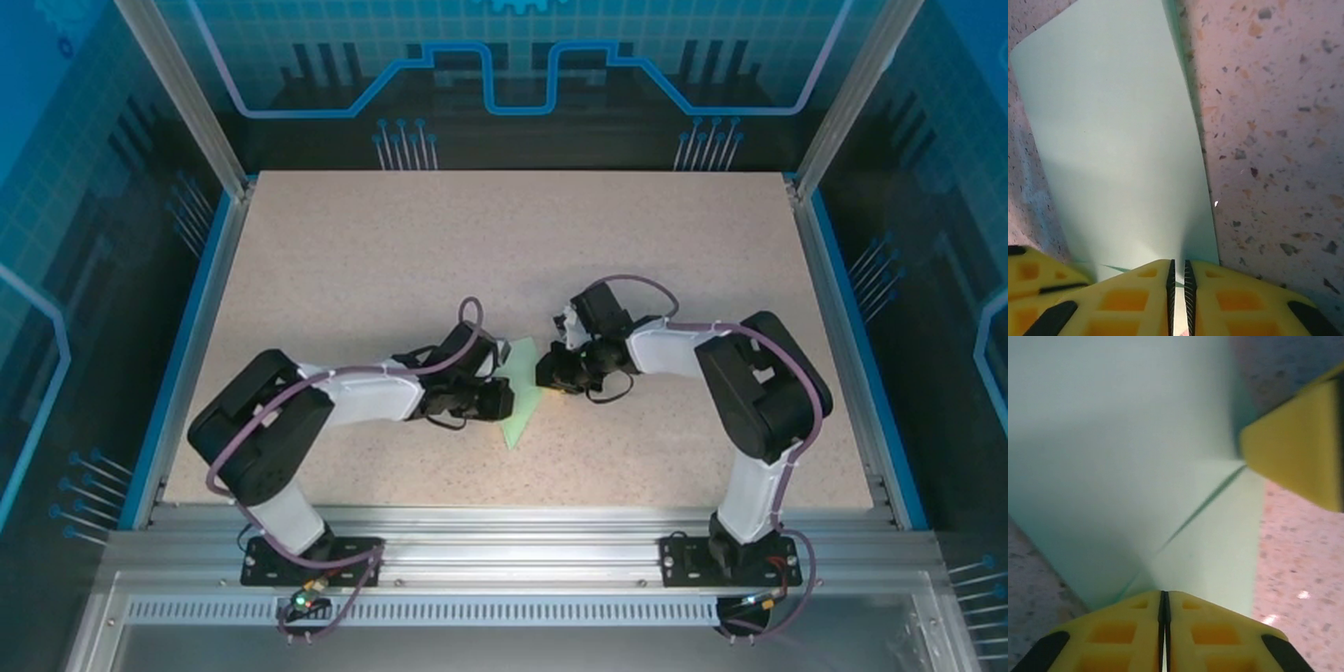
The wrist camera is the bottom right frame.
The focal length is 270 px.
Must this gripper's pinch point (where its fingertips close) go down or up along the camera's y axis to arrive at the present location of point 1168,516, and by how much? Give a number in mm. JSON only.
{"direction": "up", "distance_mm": 29}

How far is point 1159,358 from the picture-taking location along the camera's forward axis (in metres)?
0.091

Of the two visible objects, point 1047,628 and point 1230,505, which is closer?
point 1047,628

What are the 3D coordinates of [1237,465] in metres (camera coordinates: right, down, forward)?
(0.025, -0.016, 0.111)

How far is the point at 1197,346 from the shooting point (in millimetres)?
98

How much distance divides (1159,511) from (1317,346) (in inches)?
4.28

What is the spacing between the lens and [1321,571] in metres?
0.144

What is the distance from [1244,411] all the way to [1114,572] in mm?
80

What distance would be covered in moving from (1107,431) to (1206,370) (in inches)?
1.78

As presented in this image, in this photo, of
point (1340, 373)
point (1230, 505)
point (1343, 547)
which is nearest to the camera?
point (1340, 373)

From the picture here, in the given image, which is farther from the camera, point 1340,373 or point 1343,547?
point 1343,547

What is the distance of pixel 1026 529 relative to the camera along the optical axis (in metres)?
0.076

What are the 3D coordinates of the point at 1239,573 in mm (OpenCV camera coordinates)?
(27, 29, 117)

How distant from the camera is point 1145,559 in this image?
0.312 feet

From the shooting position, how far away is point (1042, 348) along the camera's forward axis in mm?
74

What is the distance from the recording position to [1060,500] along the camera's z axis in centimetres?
8.0

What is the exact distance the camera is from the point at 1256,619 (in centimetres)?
12.4

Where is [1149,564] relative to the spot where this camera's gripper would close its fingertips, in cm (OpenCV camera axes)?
(-0.6, -1.3, 0.3)

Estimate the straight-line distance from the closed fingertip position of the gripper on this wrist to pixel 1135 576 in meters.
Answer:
0.014

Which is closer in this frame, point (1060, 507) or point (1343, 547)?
point (1060, 507)

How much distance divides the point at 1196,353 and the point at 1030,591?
0.097 m

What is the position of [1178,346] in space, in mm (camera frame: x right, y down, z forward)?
(1, -55, 95)

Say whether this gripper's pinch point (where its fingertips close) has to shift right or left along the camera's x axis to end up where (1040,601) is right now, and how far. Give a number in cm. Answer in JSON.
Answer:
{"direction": "left", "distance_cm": 3.7}

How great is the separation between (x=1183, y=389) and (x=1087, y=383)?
3.4 cm

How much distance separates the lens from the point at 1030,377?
73mm

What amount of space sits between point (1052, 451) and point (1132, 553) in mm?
41

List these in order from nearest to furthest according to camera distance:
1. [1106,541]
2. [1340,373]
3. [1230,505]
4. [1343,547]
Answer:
1. [1340,373]
2. [1106,541]
3. [1230,505]
4. [1343,547]
